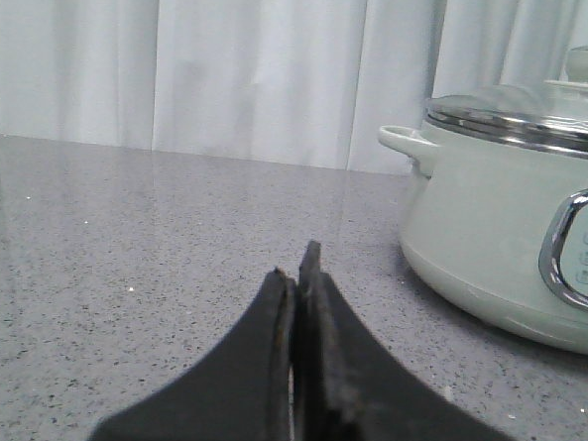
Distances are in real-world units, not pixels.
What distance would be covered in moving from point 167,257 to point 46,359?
14.6 cm

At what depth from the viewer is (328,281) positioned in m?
0.117

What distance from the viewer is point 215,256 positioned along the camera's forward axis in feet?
1.376

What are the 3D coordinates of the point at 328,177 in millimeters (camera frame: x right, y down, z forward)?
(52, -64, 727)

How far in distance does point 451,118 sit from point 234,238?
0.227m

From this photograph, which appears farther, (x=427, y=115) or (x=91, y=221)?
(x=91, y=221)

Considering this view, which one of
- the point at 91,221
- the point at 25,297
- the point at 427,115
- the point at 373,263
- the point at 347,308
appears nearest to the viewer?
the point at 347,308

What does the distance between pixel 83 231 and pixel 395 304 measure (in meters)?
0.282

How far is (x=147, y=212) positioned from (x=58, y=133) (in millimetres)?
374

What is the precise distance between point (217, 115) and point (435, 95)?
34.0 cm

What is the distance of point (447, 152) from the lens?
0.333 m

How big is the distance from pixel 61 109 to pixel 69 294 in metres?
0.526

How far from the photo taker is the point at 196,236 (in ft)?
1.507

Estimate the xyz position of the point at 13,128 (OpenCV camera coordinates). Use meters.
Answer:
(-0.444, -0.146, 0.778)

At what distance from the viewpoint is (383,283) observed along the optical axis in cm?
39.6

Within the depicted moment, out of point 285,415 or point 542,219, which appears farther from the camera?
point 542,219

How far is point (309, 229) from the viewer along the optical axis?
1.656 ft

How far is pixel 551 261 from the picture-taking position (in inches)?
11.18

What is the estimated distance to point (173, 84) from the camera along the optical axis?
747 mm

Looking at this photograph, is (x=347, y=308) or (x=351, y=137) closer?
(x=347, y=308)

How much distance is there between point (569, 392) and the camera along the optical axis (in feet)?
0.931

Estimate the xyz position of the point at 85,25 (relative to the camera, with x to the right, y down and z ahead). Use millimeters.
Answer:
(-307, -289, 716)

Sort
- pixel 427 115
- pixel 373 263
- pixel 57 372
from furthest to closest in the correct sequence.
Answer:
1. pixel 373 263
2. pixel 427 115
3. pixel 57 372
